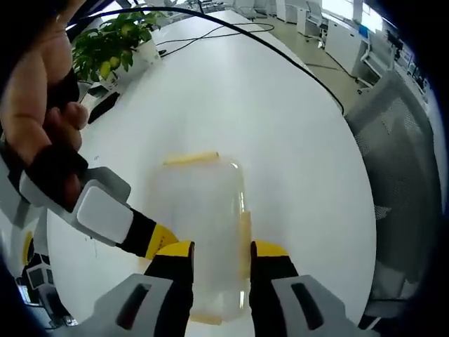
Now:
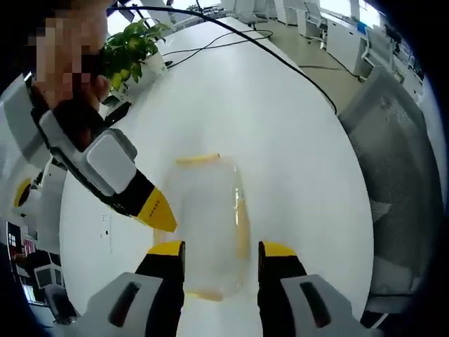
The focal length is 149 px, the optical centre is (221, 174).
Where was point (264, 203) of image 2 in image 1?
[269, 209]
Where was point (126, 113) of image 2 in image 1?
[114, 104]
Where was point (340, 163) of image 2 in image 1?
[347, 167]
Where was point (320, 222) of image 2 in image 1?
[327, 229]
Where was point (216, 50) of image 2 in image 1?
[213, 41]
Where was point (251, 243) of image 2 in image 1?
hidden
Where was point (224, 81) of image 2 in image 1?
[222, 72]
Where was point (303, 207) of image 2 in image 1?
[310, 214]
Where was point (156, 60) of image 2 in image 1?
[149, 48]
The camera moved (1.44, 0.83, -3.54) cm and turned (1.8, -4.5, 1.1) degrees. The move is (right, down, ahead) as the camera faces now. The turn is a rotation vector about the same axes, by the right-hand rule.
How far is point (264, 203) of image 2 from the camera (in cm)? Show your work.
Match in image 1: (269, 209)
Lens distortion: small
With the camera's turn undone = (269, 209) rotated by (-1.8, 4.5, -1.1) degrees = (283, 214)
Parallax in x = 283 - 264 = 19 px
Pixels from centre = 283 - 221 = 62 px
Depth = (focal length * move right - pixels from centre * move ahead) / parallax = (149 * 1.44 - 62 * (-3.54)) / 19 = (214.56 - (-219.48)) / 19 = 434.04 / 19 = 22.8 cm
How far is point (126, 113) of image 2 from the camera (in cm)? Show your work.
Match in image 1: (114, 104)
Lens distortion: too large to triangulate
Estimated depth ~ 43.7 cm
